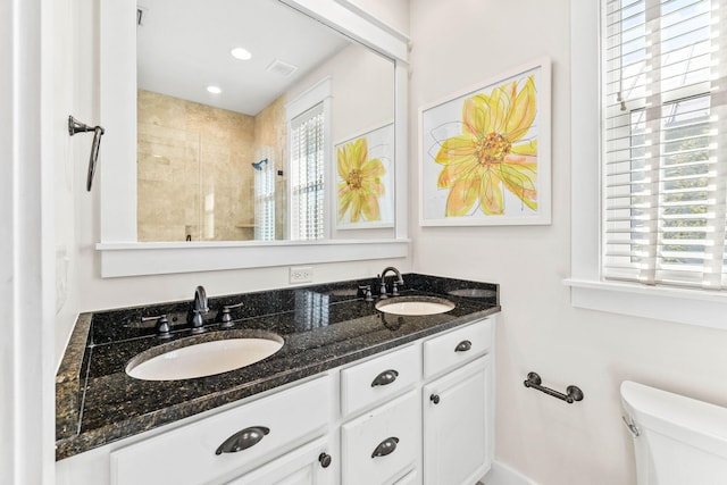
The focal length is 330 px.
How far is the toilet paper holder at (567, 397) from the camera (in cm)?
135.9
